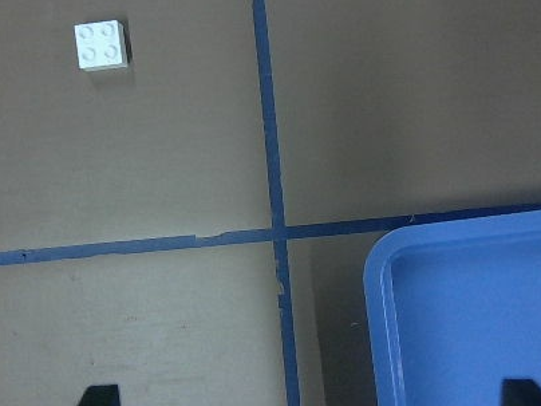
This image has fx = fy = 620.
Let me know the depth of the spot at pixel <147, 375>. 48.1 centimeters.
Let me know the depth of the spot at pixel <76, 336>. 47.8 centimeters.
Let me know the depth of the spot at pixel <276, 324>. 47.9 centimeters.
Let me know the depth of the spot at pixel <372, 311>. 44.2 centimeters.
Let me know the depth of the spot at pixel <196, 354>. 48.0 centimeters.
